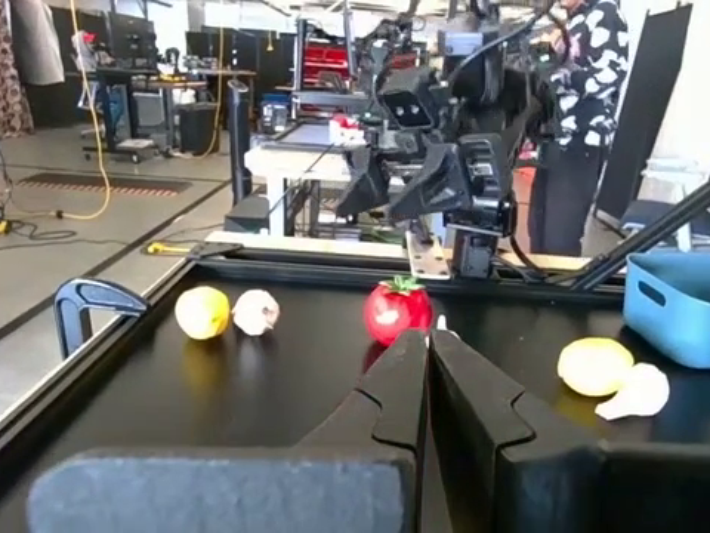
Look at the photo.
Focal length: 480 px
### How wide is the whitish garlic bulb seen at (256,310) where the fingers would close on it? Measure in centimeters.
Approx. 4.4 centimetres

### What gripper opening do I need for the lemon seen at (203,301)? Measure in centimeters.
Approx. 5.0 centimetres

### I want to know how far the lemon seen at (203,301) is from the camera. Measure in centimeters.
Approx. 46.2 centimetres

